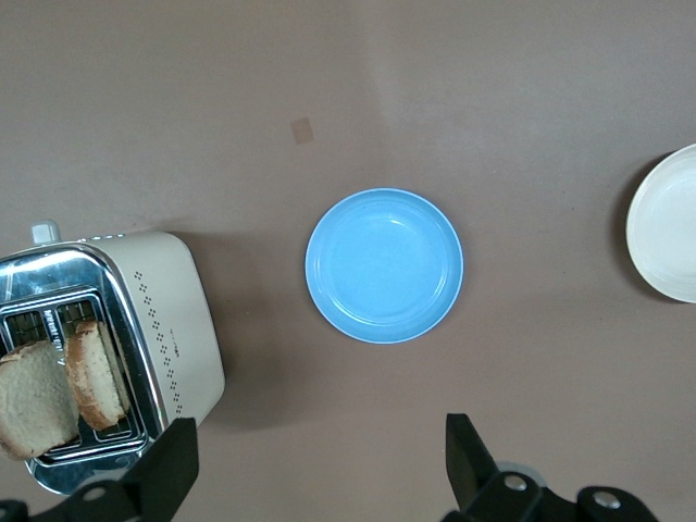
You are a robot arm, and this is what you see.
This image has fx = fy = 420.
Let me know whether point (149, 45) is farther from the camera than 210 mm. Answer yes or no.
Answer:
yes
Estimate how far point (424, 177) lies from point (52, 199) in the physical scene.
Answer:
494 mm
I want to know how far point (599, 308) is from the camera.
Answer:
549 mm
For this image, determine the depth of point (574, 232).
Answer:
536 mm
